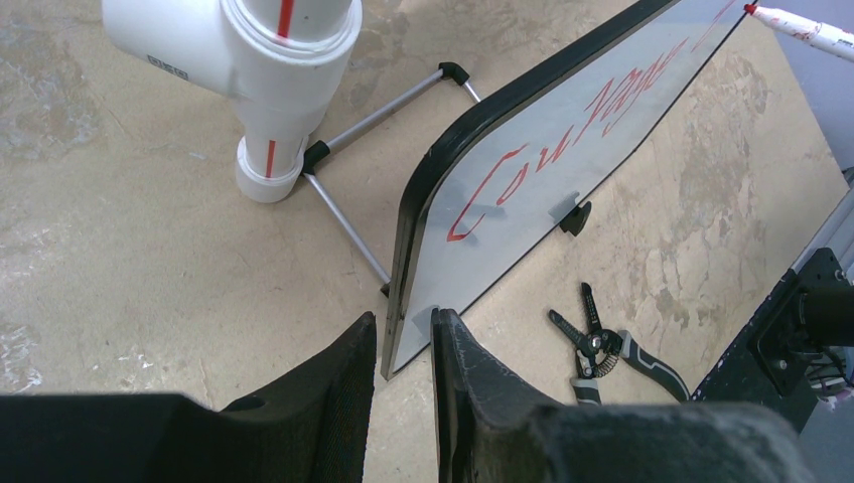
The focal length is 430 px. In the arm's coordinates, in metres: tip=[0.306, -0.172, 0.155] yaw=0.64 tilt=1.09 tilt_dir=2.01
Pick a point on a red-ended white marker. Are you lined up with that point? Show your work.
Red-ended white marker: pixel (820, 34)
Spot straight below the gripper: (406, 316)
Gap right in the image ≈ 0.184 m
Gap up in the image ≈ 0.133 m
Image right, in the arm's axes = (cos(yaw), sin(yaw)) = (cos(0.64), sin(0.64)) = (0.802, 0.597)
Image up, in the arm's axes = (-sin(yaw), cos(yaw)) = (-0.597, 0.802)
Move = gap right · image right + gap up · image up = 0.184 · (0.802, 0.597) + 0.133 · (-0.597, 0.802) = (0.068, 0.217) m
Goal = tip + move = (0.306, -0.172) + (0.068, 0.217) = (0.374, 0.045) m
Length of the move = √(0.068² + 0.217²) = 0.227 m
Lined up (within 0.02 m)? 0.227 ≥ 0.02, so no
